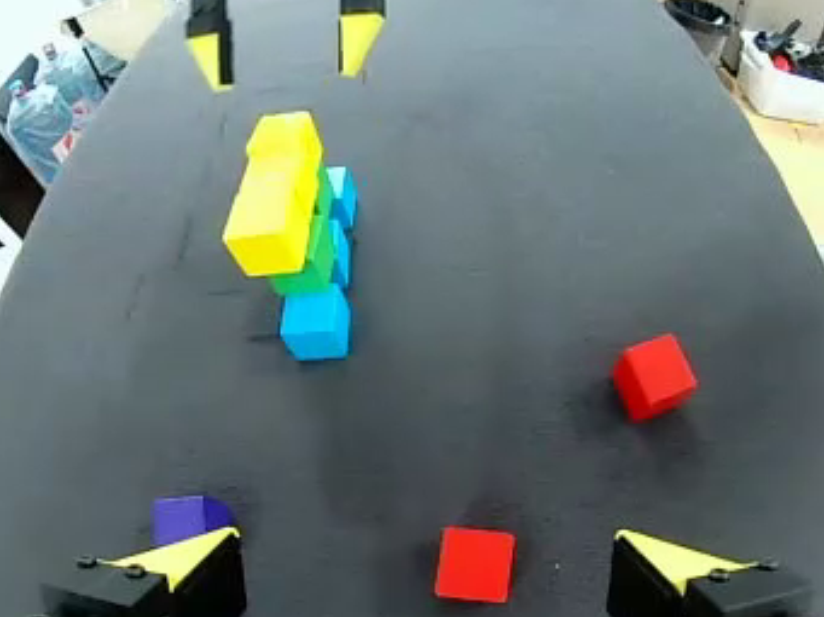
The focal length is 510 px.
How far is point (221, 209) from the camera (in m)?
0.352
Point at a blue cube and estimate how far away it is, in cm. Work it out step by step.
Location: (317, 318)
Edges: (315, 293), (315, 359)
Apparent size = 359 − 293 = 66 px
Real size ≈ 3.6 cm
Depth = focal length × real size / apparent size = 510 × 3.6 / 66 = 27.8 cm
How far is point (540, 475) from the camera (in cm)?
24.1
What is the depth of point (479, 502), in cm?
23.9
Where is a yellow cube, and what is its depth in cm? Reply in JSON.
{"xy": [274, 202], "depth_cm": 22.2}
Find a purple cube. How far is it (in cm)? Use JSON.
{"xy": [189, 516], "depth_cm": 21.8}
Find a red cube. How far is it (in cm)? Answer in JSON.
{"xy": [656, 378], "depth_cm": 22.6}
